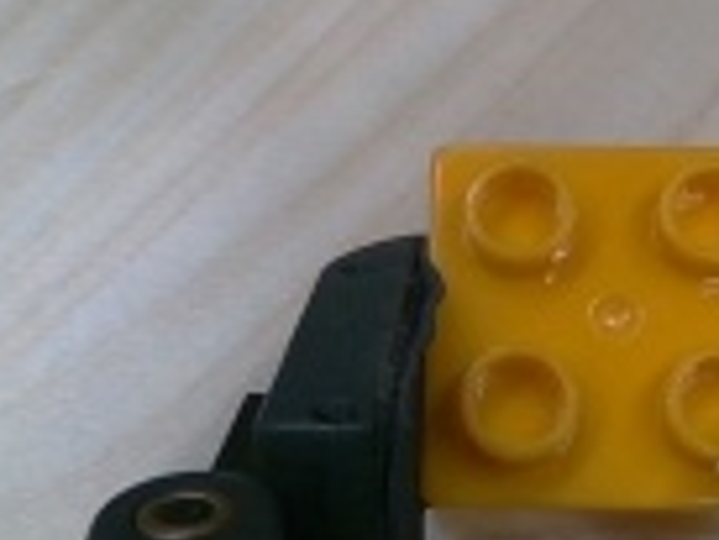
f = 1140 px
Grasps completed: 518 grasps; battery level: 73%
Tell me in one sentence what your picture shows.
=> A yellow-orange toy building brick with round hollow studs sits against a dark gripper finger, above a pale wood-grain surface.
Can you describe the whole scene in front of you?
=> A glossy yellow-orange toy brick is at the right, cut off by the edge of the picture, with its round studs facing you. A dark gripper finger touches its left side. Behind them is a pale surface with diagonal wood-like grain, and the image is slightly blurry.
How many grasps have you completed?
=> 518 grasps
From this vantage point, how far off is the spot at (453, 222)? (in mm)
=> 96 mm
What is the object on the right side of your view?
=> A yellow-orange toy building brick
